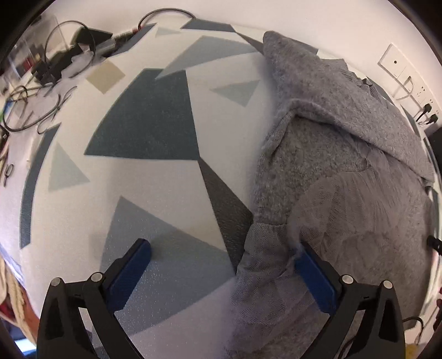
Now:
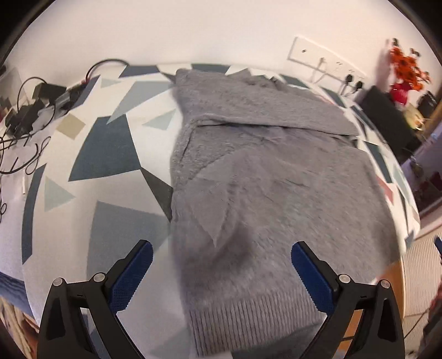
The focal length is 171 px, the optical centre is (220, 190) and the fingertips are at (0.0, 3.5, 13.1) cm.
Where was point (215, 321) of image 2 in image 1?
out of view
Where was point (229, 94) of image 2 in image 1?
[333, 85]
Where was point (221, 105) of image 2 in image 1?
[326, 97]
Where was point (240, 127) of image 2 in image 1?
[342, 136]
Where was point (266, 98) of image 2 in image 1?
[368, 106]
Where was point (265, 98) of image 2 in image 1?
[367, 105]
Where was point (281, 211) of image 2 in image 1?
[365, 269]
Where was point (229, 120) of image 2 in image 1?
[337, 122]
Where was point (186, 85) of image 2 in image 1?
[280, 54]
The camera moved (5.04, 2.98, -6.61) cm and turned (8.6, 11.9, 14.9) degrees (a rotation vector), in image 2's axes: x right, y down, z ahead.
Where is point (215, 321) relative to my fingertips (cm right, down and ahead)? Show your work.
Same point in image 1: out of view, so can't triangulate
Depth ≈ 11.8 cm
Right of the camera ≈ -0.4 cm
Down from the camera ≈ 11.5 cm
From the fingertips = (right, down, depth) - fingertips = (-0.4, 11.5, 11.8) - (0.0, 3.5, 13.1) = (-0.4, 8.0, -1.3) cm
Between the fingers? no
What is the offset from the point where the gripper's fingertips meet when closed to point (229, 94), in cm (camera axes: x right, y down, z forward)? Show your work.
Same point in image 1: (333, 85)
Lens distortion: too large to triangulate
Depth ≈ 25.8 cm
Right of the camera ≈ 1.6 cm
Down from the camera ≈ -16.3 cm
From the fingertips = (right, down, depth) - fingertips = (1.6, -16.3, 25.8) - (0.0, 3.5, 13.1) = (1.6, -19.8, 12.7) cm
Between the fingers? no
